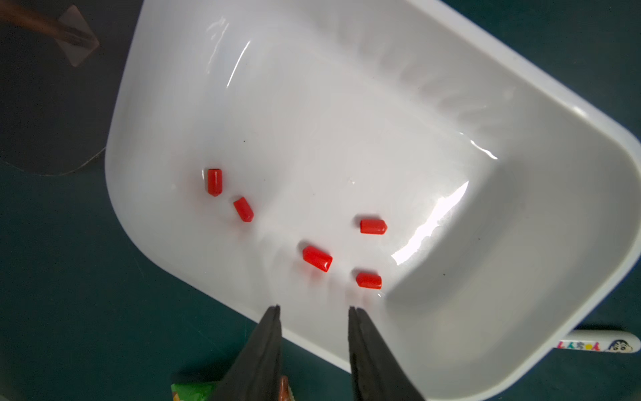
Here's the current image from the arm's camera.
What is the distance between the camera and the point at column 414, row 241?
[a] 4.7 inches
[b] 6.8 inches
[b] 6.8 inches
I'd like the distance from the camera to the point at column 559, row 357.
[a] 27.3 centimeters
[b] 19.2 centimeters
[b] 19.2 centimeters
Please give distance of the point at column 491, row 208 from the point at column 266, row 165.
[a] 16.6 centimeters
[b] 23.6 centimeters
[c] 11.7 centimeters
[a] 16.6 centimeters
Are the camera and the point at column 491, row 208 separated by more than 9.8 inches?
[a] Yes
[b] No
[b] No
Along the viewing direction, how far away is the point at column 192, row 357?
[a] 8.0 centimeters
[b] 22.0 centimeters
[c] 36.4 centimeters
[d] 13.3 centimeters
[b] 22.0 centimeters
